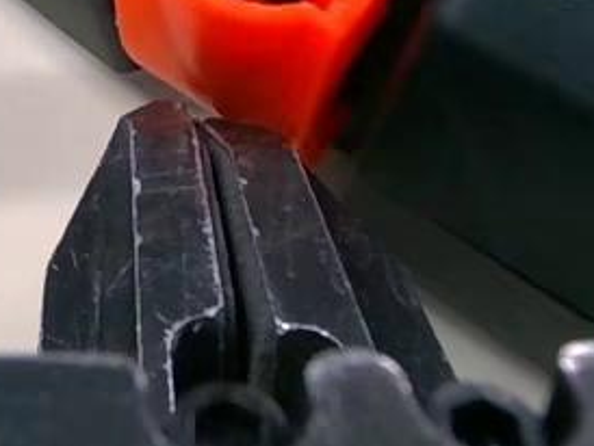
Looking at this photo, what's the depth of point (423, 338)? Approx. 68 mm.
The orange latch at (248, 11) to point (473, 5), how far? Approx. 20 mm.
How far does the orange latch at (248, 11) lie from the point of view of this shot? Approx. 79 mm.
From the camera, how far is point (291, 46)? Approx. 81 mm.
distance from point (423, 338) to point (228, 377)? Approx. 15 mm.
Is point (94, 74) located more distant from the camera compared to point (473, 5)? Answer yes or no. Yes.
